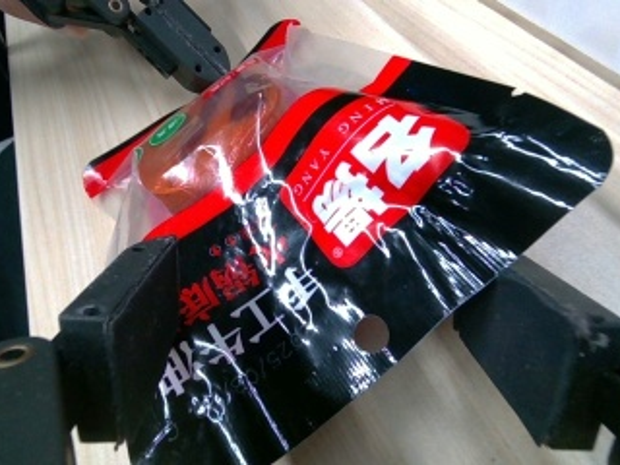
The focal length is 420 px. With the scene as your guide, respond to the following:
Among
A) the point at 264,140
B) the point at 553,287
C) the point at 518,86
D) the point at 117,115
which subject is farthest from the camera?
the point at 117,115

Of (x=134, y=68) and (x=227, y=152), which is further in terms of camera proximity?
(x=134, y=68)

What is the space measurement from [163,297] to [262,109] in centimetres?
5.3

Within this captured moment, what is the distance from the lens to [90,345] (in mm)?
60

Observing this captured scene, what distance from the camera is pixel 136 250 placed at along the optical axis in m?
0.08

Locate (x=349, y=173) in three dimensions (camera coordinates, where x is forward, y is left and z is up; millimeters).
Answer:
(85, -8, 12)

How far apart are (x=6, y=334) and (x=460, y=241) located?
24.0cm

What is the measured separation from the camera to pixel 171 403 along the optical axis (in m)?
0.08

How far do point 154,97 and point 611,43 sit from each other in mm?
180

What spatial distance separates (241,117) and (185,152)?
22mm

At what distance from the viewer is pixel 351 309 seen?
0.254ft

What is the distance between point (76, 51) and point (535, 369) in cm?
28.8

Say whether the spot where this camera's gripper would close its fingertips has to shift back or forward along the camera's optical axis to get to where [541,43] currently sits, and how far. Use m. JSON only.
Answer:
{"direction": "forward", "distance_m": 0.036}

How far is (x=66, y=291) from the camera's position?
0.529 feet

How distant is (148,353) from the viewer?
73 millimetres

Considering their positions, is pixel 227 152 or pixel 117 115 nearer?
pixel 227 152

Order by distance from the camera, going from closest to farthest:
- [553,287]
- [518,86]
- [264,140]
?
[553,287] < [264,140] < [518,86]

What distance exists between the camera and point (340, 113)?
0.296ft

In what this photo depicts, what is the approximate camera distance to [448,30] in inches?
6.45

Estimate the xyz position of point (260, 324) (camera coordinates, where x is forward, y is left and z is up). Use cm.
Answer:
(8.1, 1.0, -1.8)

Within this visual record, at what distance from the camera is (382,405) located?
110 mm

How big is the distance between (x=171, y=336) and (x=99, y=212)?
0.12 meters

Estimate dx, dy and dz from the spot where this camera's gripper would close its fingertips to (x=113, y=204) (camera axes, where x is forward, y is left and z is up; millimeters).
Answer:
(62, 85, 19)

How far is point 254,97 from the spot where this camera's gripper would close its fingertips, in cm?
4.6

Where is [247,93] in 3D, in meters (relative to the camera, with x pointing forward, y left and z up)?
(0.120, 0.018, 0.040)

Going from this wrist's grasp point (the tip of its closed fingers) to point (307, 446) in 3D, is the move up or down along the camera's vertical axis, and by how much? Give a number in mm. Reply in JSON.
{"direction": "down", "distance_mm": 50}
